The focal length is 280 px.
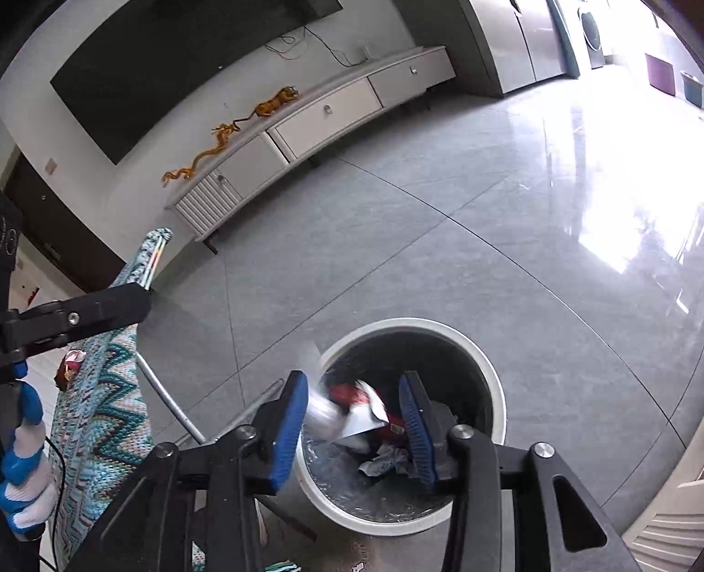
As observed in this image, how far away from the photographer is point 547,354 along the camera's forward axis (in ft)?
1.498

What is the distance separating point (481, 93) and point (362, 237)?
4.315 ft

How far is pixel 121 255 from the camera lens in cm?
140.4

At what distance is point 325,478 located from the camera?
279 mm

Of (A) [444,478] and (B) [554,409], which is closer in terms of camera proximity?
(A) [444,478]

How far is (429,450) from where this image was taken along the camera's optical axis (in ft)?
0.228

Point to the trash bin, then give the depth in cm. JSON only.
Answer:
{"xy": [489, 378], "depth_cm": 25.2}

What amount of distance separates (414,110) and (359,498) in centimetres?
185.1

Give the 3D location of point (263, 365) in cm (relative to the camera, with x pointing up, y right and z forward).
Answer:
(-22.8, -26.0, 77.3)

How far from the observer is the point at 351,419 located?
209mm

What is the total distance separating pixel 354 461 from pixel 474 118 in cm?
150.0

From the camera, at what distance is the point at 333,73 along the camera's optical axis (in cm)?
136.0

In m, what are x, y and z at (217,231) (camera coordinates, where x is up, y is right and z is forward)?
(0.352, -0.836, 1.597)

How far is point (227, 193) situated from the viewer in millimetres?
1289

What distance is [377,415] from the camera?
213mm

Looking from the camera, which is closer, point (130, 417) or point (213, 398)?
point (130, 417)

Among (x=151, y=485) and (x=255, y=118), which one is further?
(x=255, y=118)
